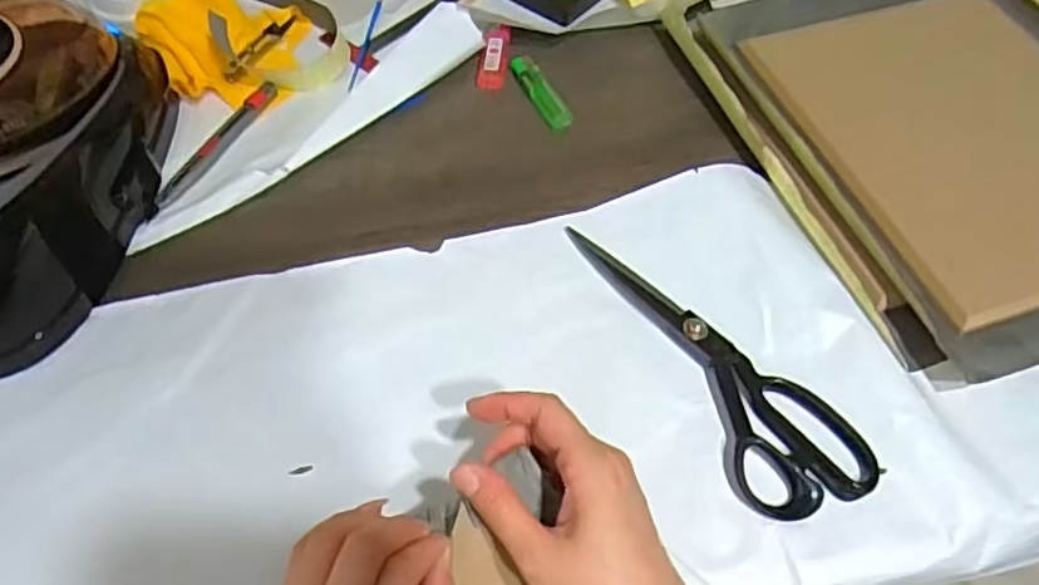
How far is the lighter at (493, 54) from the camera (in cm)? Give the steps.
Edge pixels: (499, 25), (489, 90)
True span parallel to the image plane ≈ 5.7 cm
Apparent span = sqrt((499 - 489)^2 + (90 - 25)^2) = 66 px
Focal length ≈ 740 px
Depth = focal length * true span / apparent span = 740 * 5.7 / 66 = 63.9 cm
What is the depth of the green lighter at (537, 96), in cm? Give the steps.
Edge pixels: (516, 55), (565, 128)
True span parallel to the image plane ≈ 7.4 cm
Apparent span = sqrt((565 - 516)^2 + (128 - 55)^2) = 88 px
Depth = focal length * true span / apparent span = 740 * 7.4 / 88 = 62.2 cm
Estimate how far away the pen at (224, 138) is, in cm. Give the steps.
Edge pixels: (274, 84), (157, 207)
True span parallel to the image plane ≈ 13.2 cm
Apparent span = sqrt((274 - 157)^2 + (207 - 84)^2) = 170 px
Depth = focal length * true span / apparent span = 740 * 13.2 / 170 = 57.5 cm
